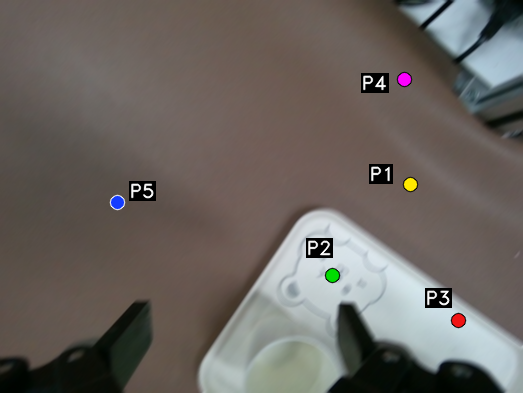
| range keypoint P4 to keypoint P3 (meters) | 0.264 |
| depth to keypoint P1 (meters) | 0.337 |
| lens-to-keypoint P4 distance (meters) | 0.339 |
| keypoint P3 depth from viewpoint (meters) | 0.338 |
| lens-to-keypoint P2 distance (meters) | 0.324 |
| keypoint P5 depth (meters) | 0.307 |
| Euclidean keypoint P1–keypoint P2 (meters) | 0.127 |
